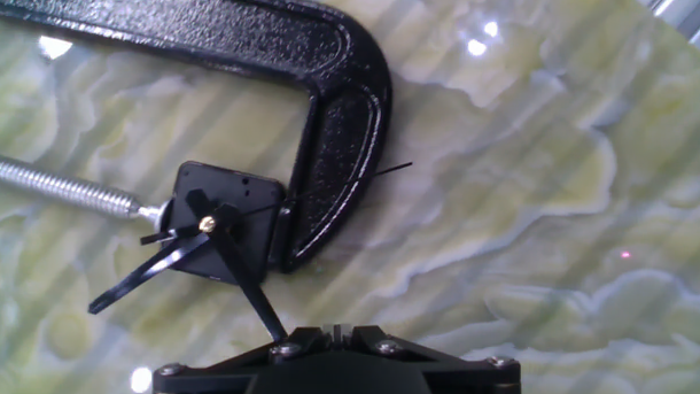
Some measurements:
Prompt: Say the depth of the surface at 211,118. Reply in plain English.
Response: Roughly 0.275 m.

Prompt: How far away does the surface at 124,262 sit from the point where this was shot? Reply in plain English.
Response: Close to 0.278 m.

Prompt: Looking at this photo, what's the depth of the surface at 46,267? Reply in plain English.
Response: It's roughly 0.281 m from the lens.

